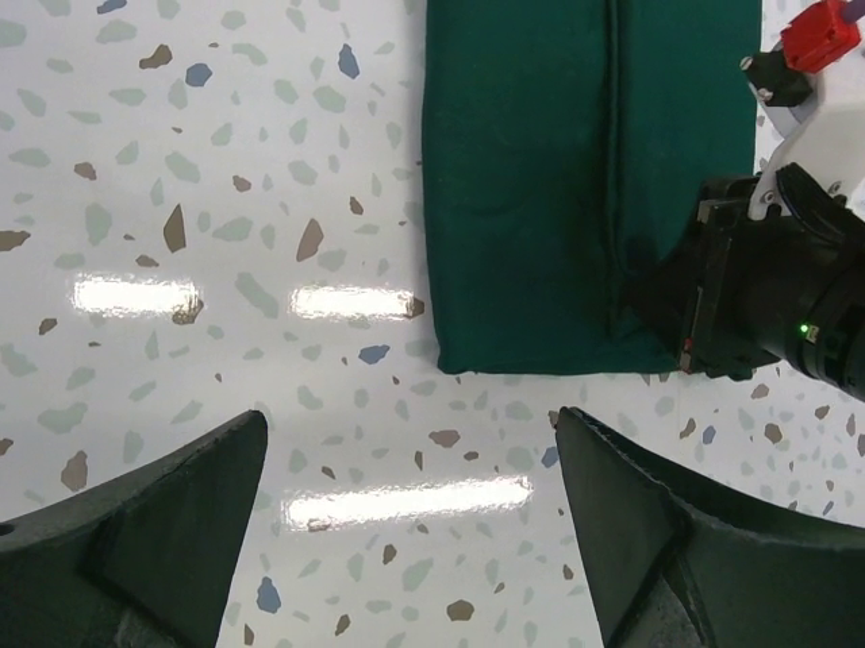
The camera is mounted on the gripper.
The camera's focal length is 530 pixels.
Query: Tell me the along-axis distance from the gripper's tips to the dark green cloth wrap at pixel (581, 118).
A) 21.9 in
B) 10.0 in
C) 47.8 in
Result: B)
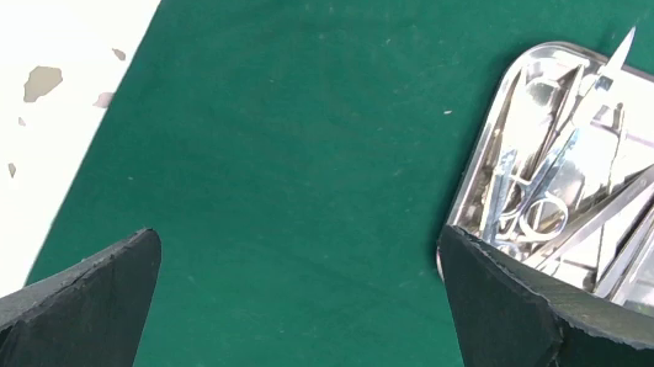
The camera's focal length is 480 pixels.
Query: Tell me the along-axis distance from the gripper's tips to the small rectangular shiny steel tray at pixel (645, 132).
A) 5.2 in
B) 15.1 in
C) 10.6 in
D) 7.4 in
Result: A)
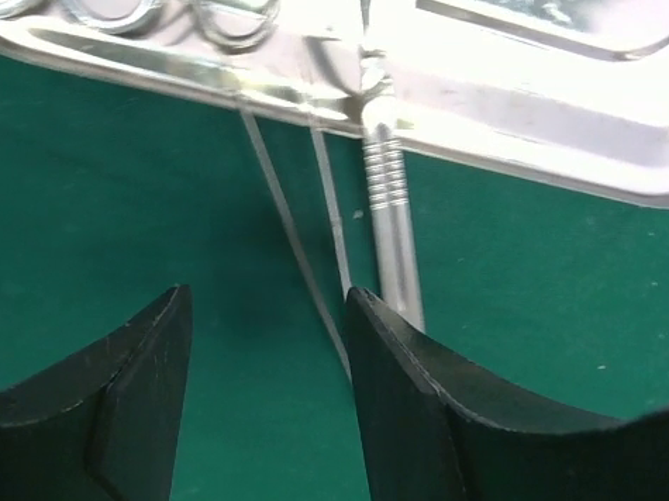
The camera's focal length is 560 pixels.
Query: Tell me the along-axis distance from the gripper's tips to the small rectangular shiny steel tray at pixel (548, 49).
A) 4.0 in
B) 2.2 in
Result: B)
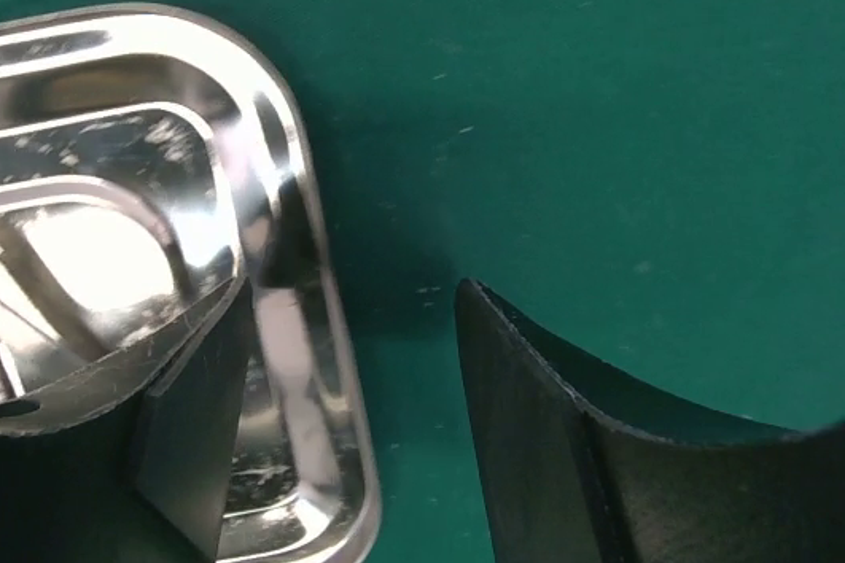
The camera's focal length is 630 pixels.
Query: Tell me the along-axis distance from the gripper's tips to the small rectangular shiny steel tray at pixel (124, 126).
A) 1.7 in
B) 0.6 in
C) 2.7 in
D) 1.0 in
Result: D)
